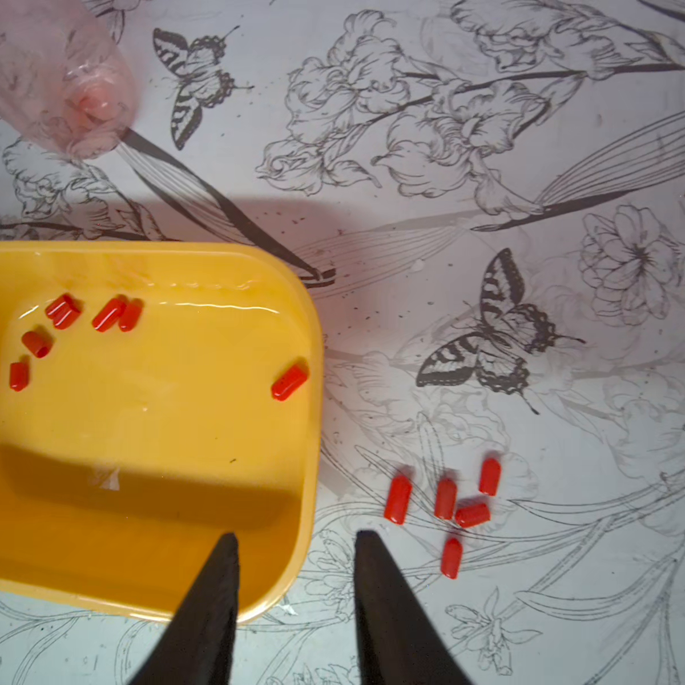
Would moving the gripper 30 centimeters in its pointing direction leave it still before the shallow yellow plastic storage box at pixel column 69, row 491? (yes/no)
no
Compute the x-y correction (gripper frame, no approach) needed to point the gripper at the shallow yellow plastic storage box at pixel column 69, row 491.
15.4 centimeters to the left; 11.3 centimeters down
